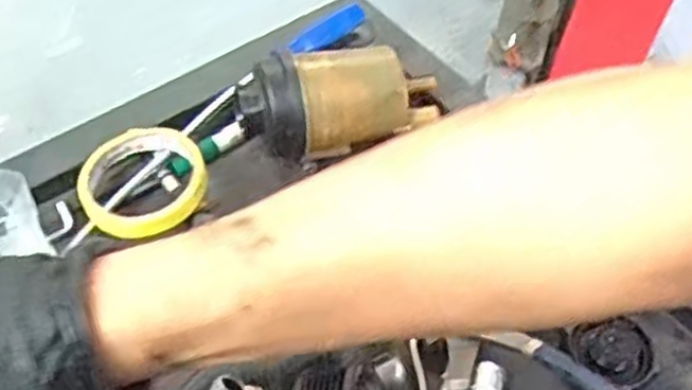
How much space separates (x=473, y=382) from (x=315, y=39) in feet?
1.010

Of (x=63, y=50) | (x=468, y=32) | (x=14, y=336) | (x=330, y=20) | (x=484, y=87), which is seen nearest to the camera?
(x=14, y=336)

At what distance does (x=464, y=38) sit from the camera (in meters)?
2.163

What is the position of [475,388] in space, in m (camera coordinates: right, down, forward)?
(0.081, 0.122, 0.510)

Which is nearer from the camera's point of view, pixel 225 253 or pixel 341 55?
pixel 225 253

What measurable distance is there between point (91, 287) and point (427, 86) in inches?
16.85

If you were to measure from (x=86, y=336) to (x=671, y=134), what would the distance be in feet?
0.646

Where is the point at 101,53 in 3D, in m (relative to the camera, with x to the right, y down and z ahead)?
(-0.608, -0.351, 2.003)

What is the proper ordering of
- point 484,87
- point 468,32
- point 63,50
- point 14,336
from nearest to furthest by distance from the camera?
point 14,336, point 484,87, point 63,50, point 468,32

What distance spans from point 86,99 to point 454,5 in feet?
3.239

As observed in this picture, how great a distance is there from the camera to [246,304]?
0.254 metres

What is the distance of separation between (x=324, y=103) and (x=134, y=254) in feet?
1.128

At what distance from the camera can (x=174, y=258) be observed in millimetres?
254

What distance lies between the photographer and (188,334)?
255 millimetres

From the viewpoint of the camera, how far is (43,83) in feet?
6.482

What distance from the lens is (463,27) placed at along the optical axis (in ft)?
7.075

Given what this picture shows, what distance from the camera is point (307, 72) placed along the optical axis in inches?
22.82

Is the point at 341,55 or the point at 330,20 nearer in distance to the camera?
the point at 341,55

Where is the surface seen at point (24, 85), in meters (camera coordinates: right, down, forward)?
(-0.781, -0.267, 1.961)

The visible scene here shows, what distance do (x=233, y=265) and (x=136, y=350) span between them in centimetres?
4.0

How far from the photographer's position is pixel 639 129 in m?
0.268

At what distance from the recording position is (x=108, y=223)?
0.562 m

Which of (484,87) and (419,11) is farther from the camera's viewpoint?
(419,11)
